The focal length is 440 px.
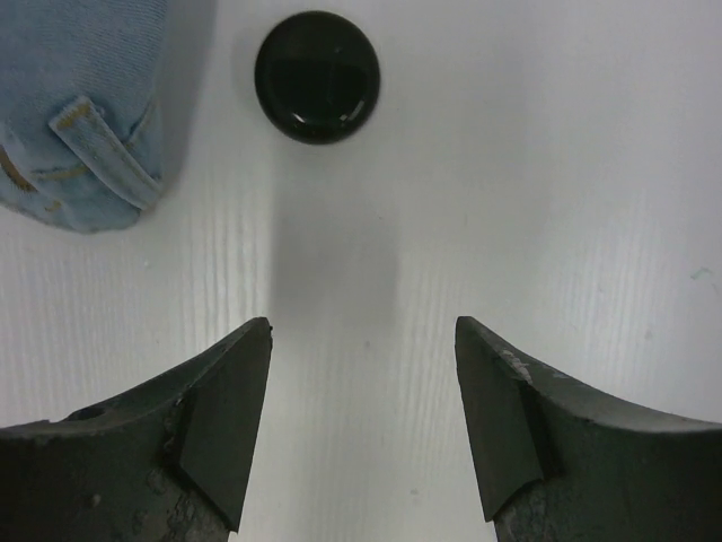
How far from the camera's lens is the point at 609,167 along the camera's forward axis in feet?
0.66

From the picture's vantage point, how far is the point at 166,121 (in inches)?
7.09

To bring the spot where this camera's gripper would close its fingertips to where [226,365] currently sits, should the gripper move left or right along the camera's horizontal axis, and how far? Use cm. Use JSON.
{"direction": "left", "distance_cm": 3.1}

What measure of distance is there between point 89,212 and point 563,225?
197 mm

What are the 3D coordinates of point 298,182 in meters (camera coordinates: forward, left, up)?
(0.189, 0.030, 0.038)

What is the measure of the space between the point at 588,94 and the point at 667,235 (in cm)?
7.8

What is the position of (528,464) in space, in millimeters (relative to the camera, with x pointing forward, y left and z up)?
(84, -31, -38)

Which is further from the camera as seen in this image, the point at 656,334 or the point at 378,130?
the point at 656,334

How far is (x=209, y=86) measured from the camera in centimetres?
17.9

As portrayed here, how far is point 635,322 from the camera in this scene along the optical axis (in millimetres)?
214

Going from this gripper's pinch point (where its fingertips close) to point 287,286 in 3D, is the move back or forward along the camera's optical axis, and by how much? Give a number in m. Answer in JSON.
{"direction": "forward", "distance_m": 0.046}

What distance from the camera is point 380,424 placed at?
0.21m

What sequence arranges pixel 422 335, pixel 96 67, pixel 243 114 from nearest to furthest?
1. pixel 96 67
2. pixel 243 114
3. pixel 422 335

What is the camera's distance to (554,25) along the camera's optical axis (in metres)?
0.19

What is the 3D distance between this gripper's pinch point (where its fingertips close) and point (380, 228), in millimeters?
60

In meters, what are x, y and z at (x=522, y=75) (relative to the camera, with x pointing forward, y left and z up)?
(0.191, -0.068, 0.085)

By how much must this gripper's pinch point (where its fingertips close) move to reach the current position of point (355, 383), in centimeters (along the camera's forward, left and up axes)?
(5.6, 0.3, -3.4)

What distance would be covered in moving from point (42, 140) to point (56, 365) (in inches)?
4.36

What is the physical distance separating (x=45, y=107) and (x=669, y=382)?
0.28 metres

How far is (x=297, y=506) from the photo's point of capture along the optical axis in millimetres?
213

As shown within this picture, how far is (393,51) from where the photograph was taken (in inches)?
7.25

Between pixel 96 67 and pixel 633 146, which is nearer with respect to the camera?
pixel 96 67

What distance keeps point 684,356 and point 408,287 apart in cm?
14.7

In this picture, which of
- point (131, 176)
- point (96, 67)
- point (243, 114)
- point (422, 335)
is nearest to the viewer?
point (96, 67)

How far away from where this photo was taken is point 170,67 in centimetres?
17.7

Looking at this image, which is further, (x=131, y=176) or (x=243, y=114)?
(x=243, y=114)

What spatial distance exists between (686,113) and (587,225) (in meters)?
0.07
